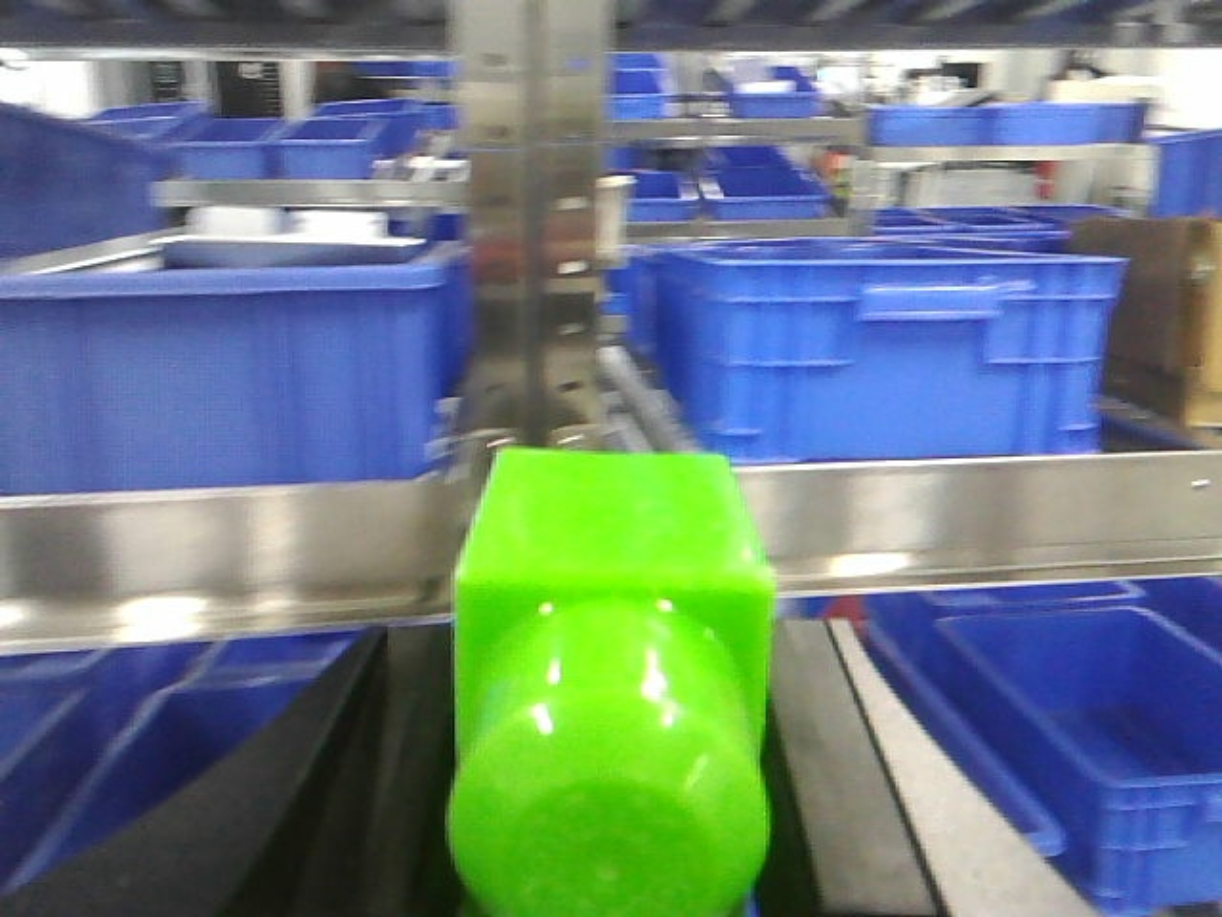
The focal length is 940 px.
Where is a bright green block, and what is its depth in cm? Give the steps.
Location: (613, 591)
Opposite edges: (456, 681), (764, 689)
Span in pixels = √((764 − 456)² + (689 − 681)²) = 308 px
Physical span ≈ 3.0 cm
Depth = focal length × physical span / span in pixels = 940 × 3.0 / 308 = 9.2 cm
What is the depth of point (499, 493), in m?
0.109
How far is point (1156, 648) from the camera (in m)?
1.482
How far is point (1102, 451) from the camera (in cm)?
75.7
